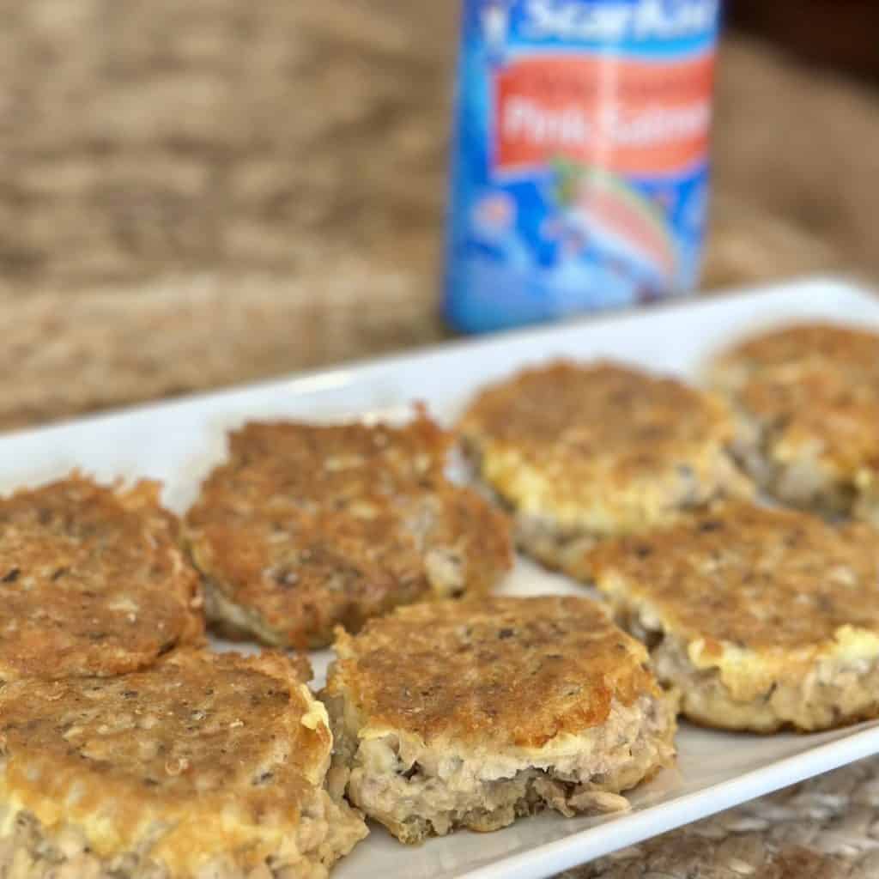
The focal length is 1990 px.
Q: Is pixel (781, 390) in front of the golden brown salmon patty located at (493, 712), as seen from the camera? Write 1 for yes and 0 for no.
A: 0
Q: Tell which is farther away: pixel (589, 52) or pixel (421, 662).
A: Pixel (589, 52)
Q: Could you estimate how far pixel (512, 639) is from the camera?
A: About 41.9 centimeters
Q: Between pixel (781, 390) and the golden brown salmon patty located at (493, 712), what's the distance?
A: About 18.2 centimeters
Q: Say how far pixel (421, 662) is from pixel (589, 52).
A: About 23.1 centimeters
